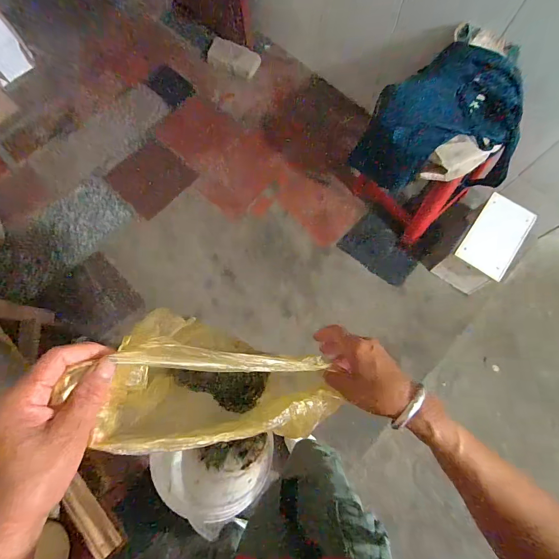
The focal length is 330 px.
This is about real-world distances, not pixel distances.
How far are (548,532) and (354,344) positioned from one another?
205 mm

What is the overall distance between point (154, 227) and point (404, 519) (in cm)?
143.0

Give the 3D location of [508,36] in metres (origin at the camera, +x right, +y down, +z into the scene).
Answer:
(0.676, -0.718, 0.981)

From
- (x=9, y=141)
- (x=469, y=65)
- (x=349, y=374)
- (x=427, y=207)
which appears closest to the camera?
(x=349, y=374)

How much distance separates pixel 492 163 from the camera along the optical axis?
1085 millimetres

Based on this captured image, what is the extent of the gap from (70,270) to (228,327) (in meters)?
0.695

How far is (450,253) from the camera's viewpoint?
51.54 inches

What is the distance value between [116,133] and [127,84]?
0.245 meters

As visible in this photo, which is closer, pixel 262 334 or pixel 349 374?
pixel 349 374

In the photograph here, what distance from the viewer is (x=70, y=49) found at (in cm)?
153.2

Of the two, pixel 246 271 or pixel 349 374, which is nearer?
pixel 349 374

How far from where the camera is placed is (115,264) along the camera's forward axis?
1.375m

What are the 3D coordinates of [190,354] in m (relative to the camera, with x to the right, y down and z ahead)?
(-0.079, 0.067, 0.297)

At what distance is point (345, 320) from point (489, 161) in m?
0.738

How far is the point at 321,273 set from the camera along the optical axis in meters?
1.389

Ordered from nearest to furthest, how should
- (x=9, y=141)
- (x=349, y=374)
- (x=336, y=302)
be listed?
1. (x=349, y=374)
2. (x=336, y=302)
3. (x=9, y=141)

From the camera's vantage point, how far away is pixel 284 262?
1.399 m

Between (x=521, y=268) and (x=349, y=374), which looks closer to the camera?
(x=349, y=374)

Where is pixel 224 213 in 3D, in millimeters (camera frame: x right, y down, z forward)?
(-229, -279, 1394)

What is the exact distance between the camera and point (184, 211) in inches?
53.97

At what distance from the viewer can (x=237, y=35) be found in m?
1.597

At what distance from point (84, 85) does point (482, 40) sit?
5.466 feet

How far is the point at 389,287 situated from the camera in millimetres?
1312
